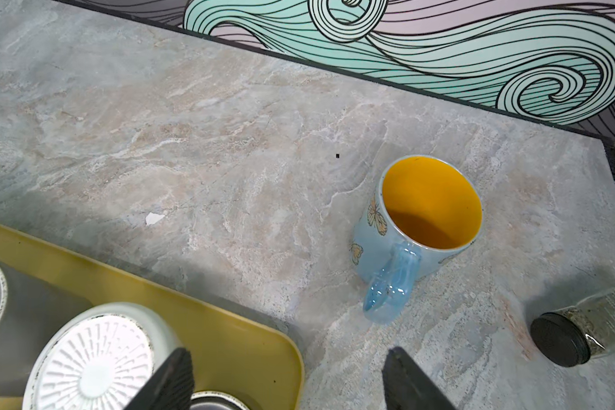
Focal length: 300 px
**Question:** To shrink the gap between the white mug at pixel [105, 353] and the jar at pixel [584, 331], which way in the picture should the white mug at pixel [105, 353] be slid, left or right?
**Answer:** Right

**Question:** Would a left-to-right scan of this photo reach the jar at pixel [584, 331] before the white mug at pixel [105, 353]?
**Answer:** No

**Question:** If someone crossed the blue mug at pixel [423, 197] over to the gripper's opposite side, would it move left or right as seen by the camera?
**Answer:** Left

